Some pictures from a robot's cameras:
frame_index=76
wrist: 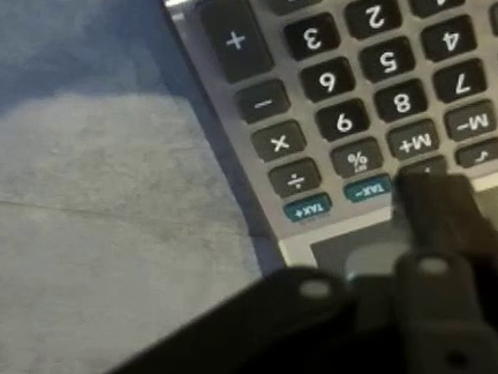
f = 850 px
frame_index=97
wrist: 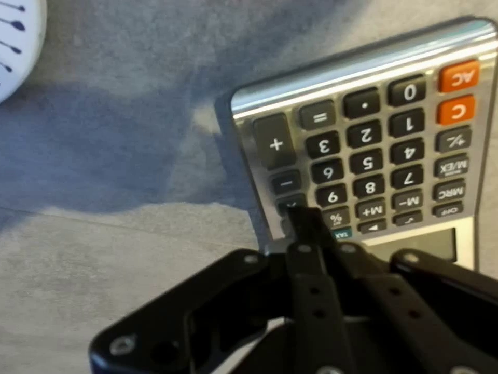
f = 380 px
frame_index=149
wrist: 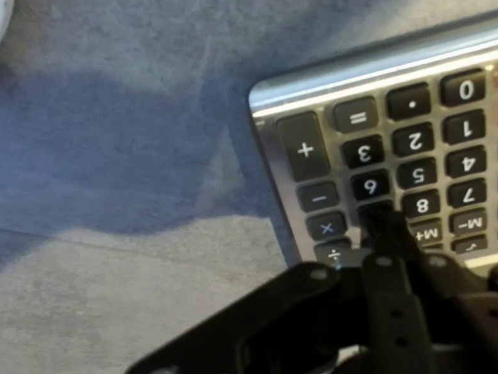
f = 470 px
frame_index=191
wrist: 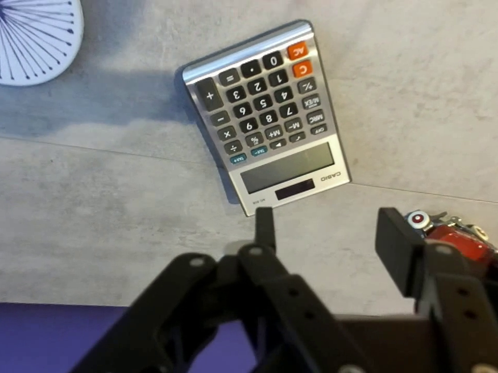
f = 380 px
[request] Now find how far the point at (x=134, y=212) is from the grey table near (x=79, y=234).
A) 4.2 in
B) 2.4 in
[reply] B)
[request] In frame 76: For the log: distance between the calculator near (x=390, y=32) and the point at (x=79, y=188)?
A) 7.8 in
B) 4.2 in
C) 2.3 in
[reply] B)
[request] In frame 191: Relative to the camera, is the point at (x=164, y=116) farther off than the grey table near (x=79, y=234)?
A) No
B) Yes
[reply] A)
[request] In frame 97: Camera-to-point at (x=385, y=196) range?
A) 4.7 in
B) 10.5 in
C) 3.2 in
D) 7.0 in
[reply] D)
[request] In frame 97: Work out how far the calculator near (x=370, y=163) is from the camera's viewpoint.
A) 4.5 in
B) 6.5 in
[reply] B)
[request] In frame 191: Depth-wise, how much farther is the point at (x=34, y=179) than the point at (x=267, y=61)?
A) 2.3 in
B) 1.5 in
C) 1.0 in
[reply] A)
